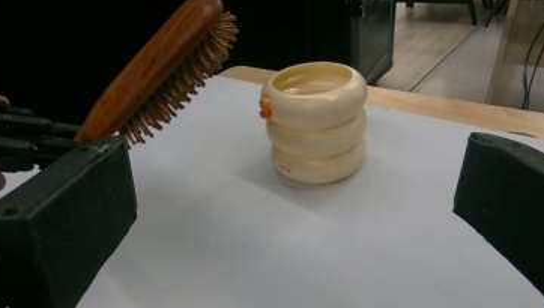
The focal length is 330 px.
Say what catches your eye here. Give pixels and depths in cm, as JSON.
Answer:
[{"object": "bristles", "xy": [181, 77], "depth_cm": 21.6}]

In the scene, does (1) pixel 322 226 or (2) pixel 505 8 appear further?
(2) pixel 505 8

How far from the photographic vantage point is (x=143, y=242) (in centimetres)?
30.2

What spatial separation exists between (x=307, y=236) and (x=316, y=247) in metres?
0.01

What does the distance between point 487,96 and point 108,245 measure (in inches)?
67.90

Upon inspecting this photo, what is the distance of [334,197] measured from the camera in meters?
0.32

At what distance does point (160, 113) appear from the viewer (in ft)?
0.74

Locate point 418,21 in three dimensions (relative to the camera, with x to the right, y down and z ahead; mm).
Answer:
(1430, -1292, 3161)

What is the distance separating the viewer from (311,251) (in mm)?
269

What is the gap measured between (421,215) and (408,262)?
0.05 m

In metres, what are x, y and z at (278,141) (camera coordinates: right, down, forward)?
(0.007, -0.012, 0.322)

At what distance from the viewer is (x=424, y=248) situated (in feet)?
0.84

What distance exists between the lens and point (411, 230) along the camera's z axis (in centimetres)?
27.2

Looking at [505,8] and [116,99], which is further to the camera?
[505,8]

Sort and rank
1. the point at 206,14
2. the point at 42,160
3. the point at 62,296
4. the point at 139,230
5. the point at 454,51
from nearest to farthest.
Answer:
the point at 62,296 < the point at 206,14 < the point at 42,160 < the point at 139,230 < the point at 454,51

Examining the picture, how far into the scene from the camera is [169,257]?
28.3 cm

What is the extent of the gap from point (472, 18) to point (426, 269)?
3.43m

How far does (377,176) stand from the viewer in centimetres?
33.2
